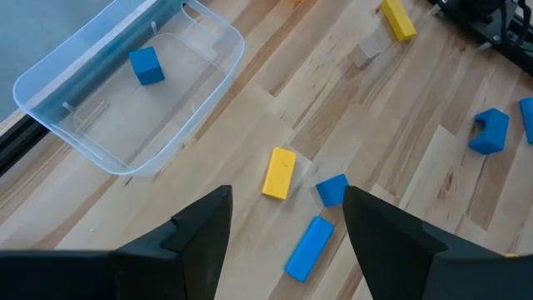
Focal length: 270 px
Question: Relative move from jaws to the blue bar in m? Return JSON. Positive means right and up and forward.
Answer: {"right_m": 0.037, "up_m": -0.157, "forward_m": 0.163}

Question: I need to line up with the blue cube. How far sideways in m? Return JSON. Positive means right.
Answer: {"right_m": 0.067}

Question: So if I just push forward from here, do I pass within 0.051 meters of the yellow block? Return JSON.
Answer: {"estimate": false}

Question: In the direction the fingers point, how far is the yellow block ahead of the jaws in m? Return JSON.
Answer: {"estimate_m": 0.208}

